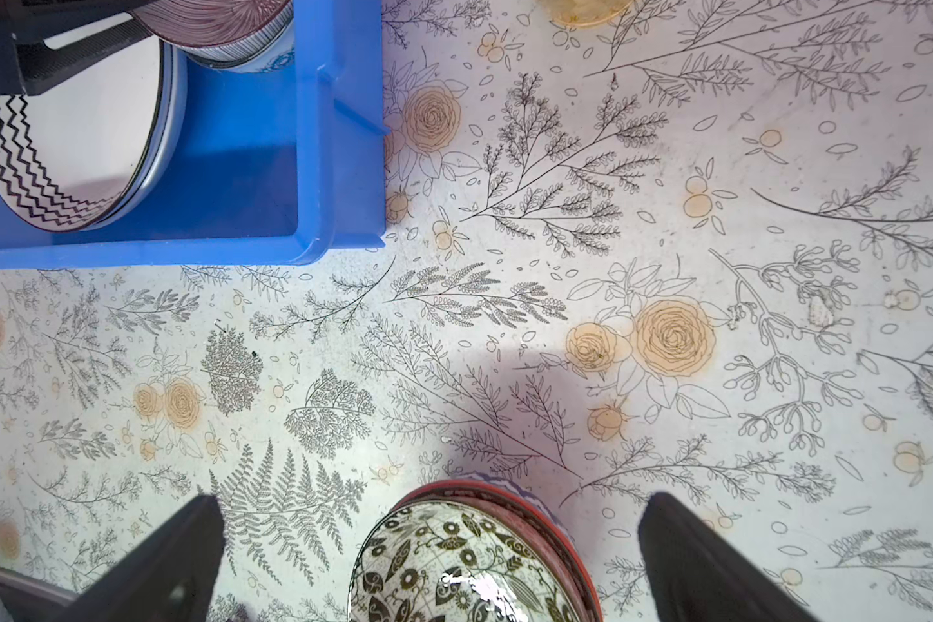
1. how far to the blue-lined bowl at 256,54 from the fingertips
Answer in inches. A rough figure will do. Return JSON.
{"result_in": 9}
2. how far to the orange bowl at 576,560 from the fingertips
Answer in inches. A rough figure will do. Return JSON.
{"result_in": 5}
